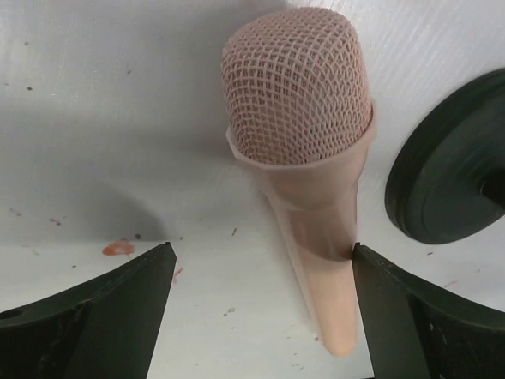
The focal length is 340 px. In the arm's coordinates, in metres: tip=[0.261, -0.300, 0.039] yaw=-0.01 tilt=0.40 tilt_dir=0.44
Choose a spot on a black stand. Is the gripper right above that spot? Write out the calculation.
Black stand: pixel (471, 163)
Spot straight below the gripper: (246, 218)
Error right in the image ≈ 0.117 m
Error up in the image ≈ 0.017 m
Image right, in the arm's axes = (cos(yaw), sin(yaw)) = (cos(-0.01), sin(-0.01)) = (1.000, -0.010)
Image up, in the arm's axes = (-sin(yaw), cos(yaw)) = (0.010, 1.000)
Move = error right × image right + error up × image up = 0.117 × (1.000, -0.010) + 0.017 × (0.010, 1.000) = (0.117, 0.016) m
New position = tip + move = (0.261, -0.300) + (0.117, 0.016) = (0.378, -0.284) m
Distance to move = √(0.117² + 0.016²) = 0.118 m
Lined up (within 0.02 m)? 0.118 ≥ 0.02, so no
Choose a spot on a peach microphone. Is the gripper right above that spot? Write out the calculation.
Peach microphone: pixel (302, 132)
Spot straight below the gripper: (246, 218)
Error right in the image ≈ 0.006 m
Error up in the image ≈ 0.067 m
Image right, in the arm's axes = (cos(yaw), sin(yaw)) = (cos(-0.01), sin(-0.01)) = (1.000, -0.010)
Image up, in the arm's axes = (-sin(yaw), cos(yaw)) = (0.010, 1.000)
Move = error right × image right + error up × image up = 0.006 × (1.000, -0.010) + 0.067 × (0.010, 1.000) = (0.007, 0.067) m
New position = tip + move = (0.261, -0.300) + (0.007, 0.067) = (0.268, -0.233) m
Distance to move = √(0.007² + 0.067²) = 0.067 m
Lined up (within 0.02 m)? 0.067 ≥ 0.02, so no
